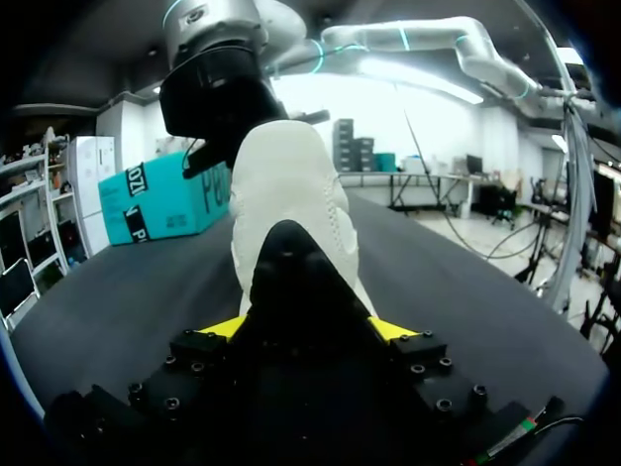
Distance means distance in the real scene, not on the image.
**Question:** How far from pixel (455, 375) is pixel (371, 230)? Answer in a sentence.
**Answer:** The 3D distance between pixel (371, 230) and pixel (455, 375) comes to 1 ft.

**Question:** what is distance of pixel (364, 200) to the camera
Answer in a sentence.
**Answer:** Pixel (364, 200) appears at a camera distance of 2 ft.

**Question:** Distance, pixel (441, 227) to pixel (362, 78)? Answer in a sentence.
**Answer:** Measured point to point, pixel (441, 227) and pixel (362, 78) are 9 ft apart.

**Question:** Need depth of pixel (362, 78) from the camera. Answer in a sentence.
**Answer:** The distance from the camera to pixel (362, 78) is 9 ft.

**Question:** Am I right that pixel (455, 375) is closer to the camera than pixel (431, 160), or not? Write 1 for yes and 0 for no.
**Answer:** 1

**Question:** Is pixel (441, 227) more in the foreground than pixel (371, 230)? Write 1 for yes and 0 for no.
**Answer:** 0

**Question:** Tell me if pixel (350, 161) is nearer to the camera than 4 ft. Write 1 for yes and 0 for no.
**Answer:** 0

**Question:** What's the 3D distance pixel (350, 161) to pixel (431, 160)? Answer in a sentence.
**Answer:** The distance from pixel (350, 161) to pixel (431, 160) is 5 ft.

